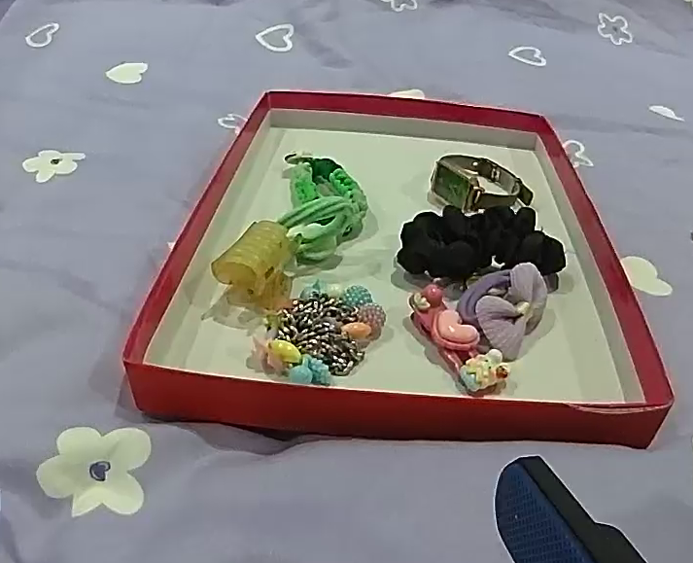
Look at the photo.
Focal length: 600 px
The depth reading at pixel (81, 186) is 35 centimetres.
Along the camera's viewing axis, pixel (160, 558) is 16 centimetres out.
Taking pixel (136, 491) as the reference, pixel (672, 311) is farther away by 9 centimetres.
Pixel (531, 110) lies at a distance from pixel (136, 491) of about 43 centimetres.
